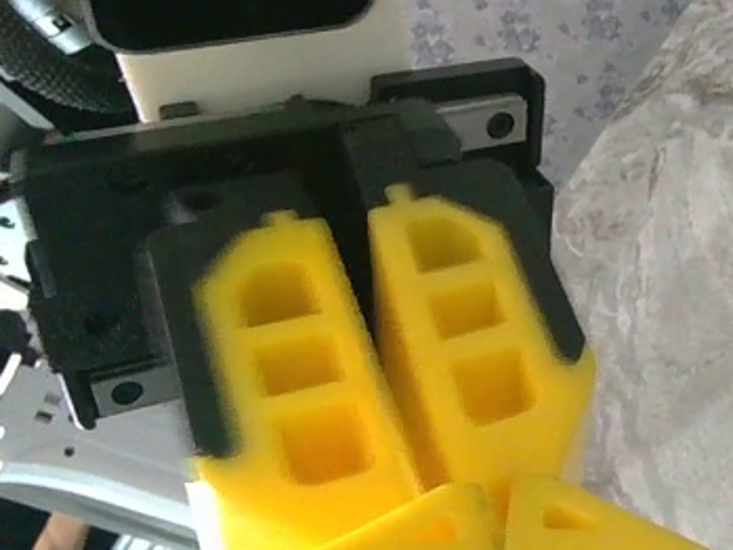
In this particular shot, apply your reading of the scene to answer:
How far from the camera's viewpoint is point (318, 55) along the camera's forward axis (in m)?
0.143

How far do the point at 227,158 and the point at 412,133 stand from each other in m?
0.031

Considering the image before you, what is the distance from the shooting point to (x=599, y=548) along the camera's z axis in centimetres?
7.4

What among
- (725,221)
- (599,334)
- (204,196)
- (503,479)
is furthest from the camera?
(599,334)

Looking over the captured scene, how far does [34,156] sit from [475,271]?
0.237 ft

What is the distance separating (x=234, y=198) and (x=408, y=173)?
0.027 meters

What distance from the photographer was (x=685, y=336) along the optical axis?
0.519 meters

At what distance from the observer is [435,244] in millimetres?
128

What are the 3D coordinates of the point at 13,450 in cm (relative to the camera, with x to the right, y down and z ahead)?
(-18.0, 9.0, 46.1)

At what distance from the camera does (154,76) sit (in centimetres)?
13.8

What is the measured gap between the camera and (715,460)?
455 mm

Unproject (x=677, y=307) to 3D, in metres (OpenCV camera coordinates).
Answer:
(0.211, 0.023, 0.539)

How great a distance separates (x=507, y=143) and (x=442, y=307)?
0.059 meters

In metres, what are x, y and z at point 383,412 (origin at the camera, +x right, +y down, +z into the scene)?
(0.002, 0.018, 0.108)

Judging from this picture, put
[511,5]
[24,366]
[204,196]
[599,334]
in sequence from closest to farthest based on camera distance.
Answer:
[204,196] < [24,366] < [599,334] < [511,5]

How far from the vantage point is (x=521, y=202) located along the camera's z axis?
0.426 ft

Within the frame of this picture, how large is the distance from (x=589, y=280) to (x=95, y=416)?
0.526m

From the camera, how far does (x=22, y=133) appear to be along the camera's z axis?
0.254 metres

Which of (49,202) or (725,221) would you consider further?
(725,221)

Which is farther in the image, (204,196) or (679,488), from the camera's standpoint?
(679,488)

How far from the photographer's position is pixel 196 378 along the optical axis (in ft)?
0.362

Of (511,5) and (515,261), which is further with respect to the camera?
(511,5)
